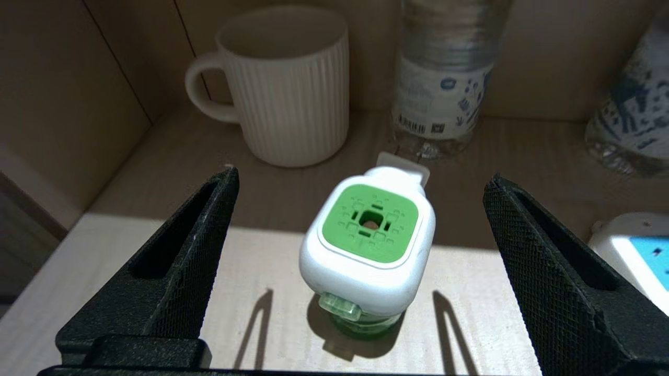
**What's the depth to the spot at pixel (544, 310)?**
approx. 86 mm

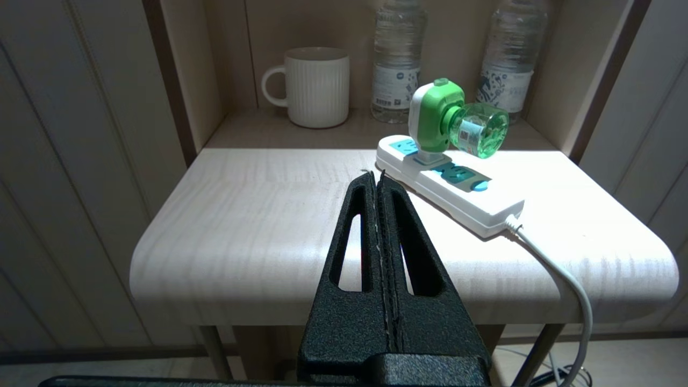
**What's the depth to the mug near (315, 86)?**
approx. 471 mm

